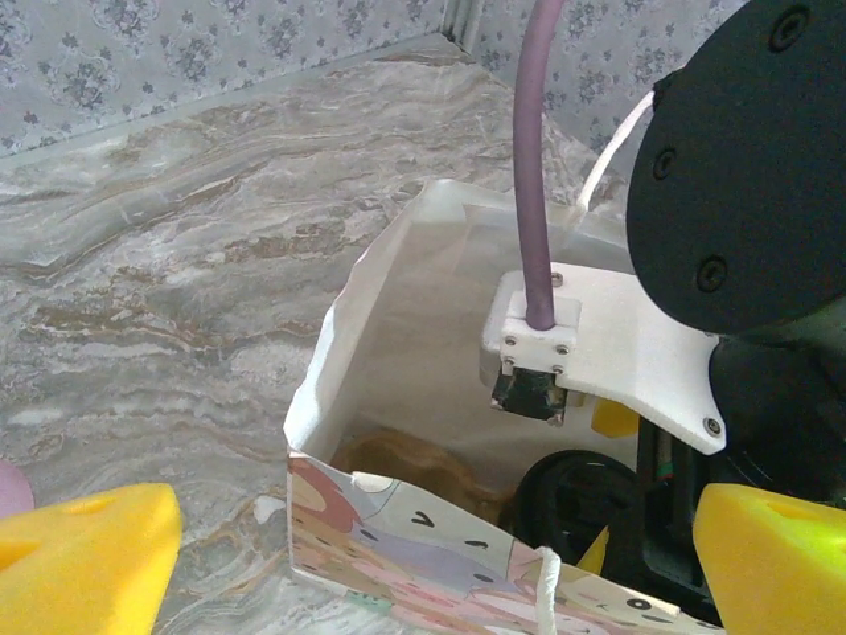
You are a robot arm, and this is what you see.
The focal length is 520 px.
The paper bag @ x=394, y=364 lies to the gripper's left.
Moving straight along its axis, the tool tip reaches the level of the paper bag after nineteen centimetres.
